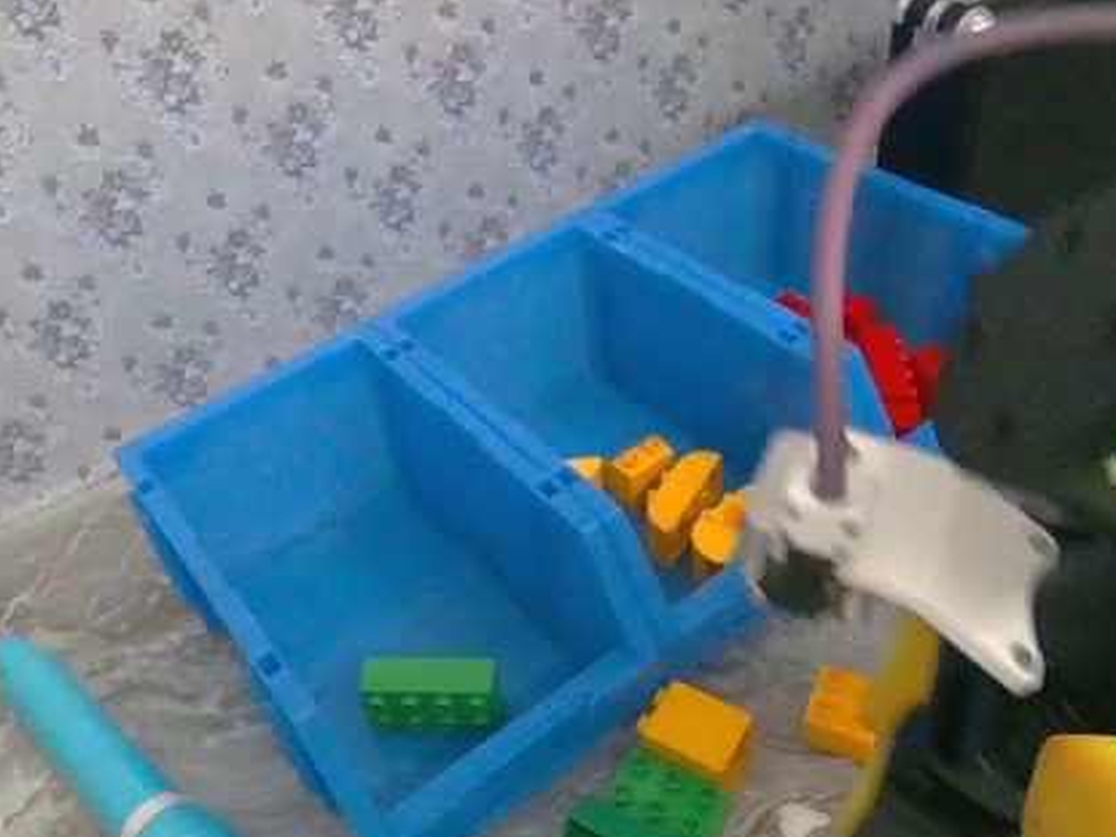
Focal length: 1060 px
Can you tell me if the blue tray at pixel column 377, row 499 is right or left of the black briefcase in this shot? left
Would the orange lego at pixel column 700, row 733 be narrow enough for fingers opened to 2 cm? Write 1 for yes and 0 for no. 0
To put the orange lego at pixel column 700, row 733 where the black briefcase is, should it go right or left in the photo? right
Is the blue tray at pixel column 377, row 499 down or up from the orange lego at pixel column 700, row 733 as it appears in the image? up
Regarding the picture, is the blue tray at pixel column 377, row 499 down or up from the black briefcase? down
